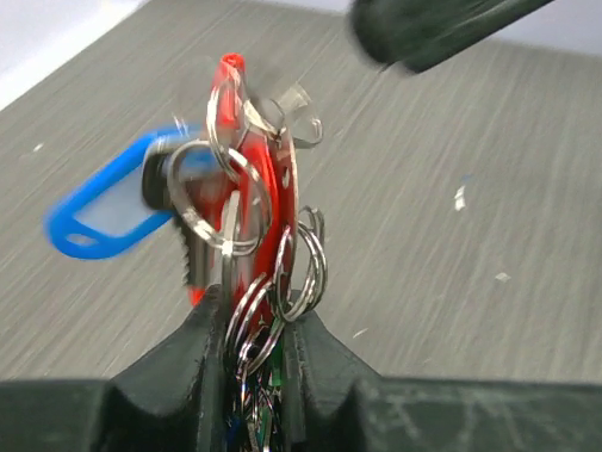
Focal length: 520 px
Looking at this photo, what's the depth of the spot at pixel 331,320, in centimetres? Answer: approximately 39.9 centimetres
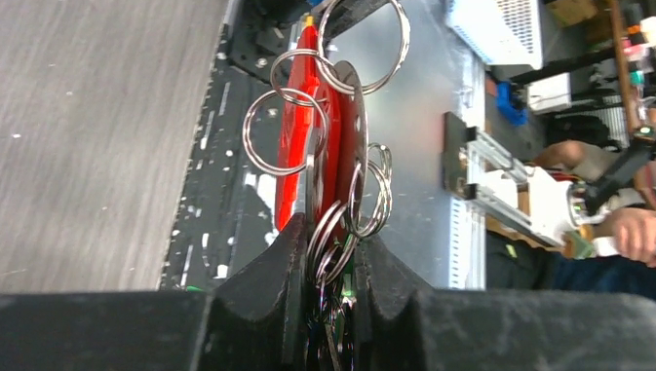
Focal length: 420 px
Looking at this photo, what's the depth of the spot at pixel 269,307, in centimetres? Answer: approximately 6.7 centimetres
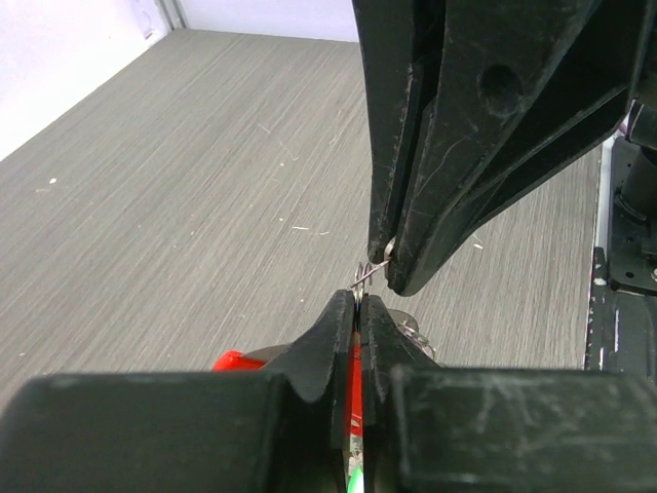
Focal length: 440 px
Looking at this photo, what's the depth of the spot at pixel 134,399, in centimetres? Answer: approximately 3.4 centimetres
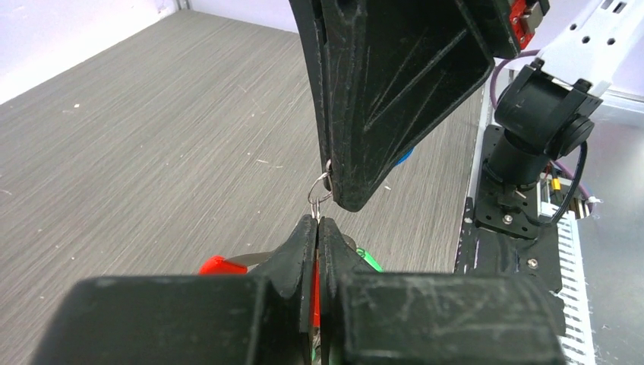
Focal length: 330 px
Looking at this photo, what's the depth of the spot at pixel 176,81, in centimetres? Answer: approximately 56.9 centimetres
